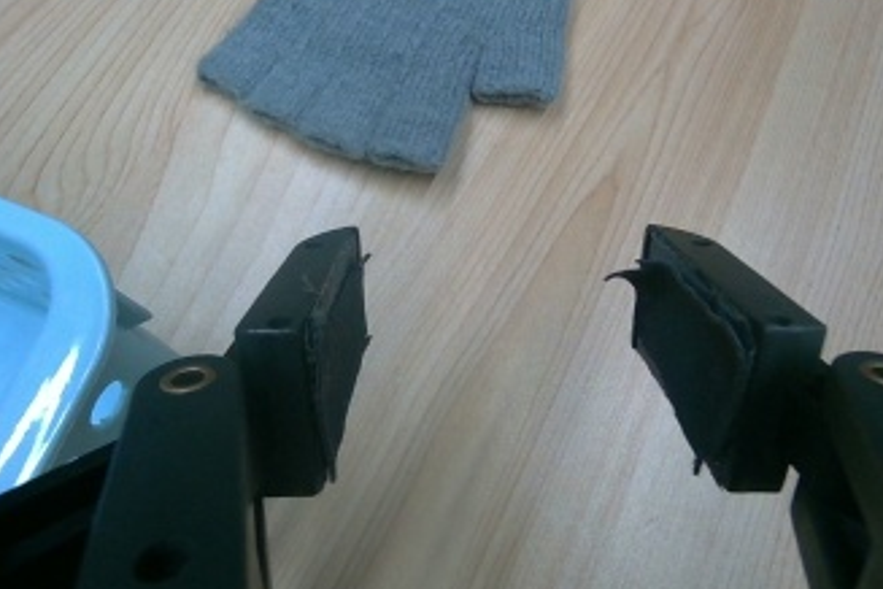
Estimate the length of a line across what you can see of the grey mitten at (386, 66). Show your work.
Physical size: about 12.2 cm
Opposite edges: (201, 66), (560, 66)
Apparent size = 560 - 201 = 359 px
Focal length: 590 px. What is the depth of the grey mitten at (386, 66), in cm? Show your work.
Distance from the camera = focal length * physical size / apparent size = 590 * 12.2 / 359 = 20.1 cm
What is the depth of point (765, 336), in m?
0.074
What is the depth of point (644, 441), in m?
0.164
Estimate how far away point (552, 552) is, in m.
0.153
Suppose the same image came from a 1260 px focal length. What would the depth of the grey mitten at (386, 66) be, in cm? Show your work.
Distance from the camera = focal length * physical size / apparent size = 1260 * 12.2 / 359 = 42.8 cm
